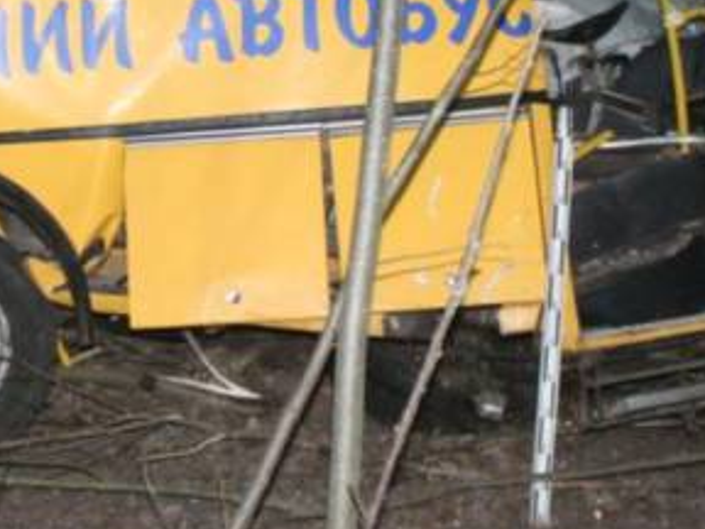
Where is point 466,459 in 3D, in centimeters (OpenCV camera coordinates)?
(35, 62, 486)

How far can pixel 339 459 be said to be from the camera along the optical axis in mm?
2962

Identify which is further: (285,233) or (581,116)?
(581,116)

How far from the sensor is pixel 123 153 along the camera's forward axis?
14.7 feet

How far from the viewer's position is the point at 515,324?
4714mm

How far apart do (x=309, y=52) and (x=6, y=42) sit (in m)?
0.94

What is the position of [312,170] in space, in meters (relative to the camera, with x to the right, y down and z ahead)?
(-0.13, -0.29, 4.53)

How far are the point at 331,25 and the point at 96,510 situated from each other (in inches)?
64.6

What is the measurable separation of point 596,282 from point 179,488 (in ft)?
5.12

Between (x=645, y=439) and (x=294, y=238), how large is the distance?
4.90 feet

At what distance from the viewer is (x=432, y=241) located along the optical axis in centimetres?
457

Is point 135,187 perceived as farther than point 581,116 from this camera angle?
No

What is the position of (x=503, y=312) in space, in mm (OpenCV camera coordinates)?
(463, 144, 4741)

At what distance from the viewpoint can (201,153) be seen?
4491mm

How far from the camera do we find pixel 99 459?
472cm

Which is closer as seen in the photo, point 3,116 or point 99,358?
point 3,116

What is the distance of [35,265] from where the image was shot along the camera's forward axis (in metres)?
4.73

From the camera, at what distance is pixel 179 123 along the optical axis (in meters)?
4.48

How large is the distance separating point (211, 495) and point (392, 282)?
33.2 inches

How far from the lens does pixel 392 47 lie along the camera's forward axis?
2.94 metres

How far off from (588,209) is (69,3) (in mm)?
1888
